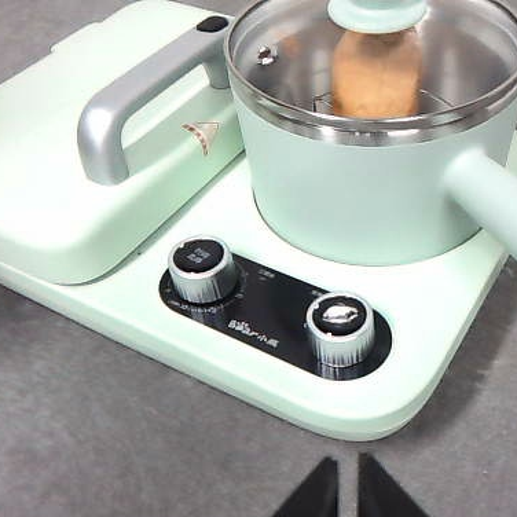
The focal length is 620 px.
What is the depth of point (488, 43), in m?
0.344
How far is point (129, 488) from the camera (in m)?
0.327
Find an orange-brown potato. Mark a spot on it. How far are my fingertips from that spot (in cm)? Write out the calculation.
Where the fingertips would meet: at (350, 476), depth ≈ 12.3 cm
Orange-brown potato: at (378, 76), depth ≈ 32.1 cm
Forward = object depth - fingertip depth = 32.1 - 12.3 = 19.8 cm
Right of the fingertips ≈ 1.6 cm
Down from the fingertips ≈ -16.0 cm
Total distance = √(forward² + right² + down²) = √(19.8² + 1.6² + (-16.0)²) = 25.5 cm
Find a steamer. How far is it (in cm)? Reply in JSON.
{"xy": [376, 180], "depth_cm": 30.2}
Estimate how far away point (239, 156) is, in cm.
41.2
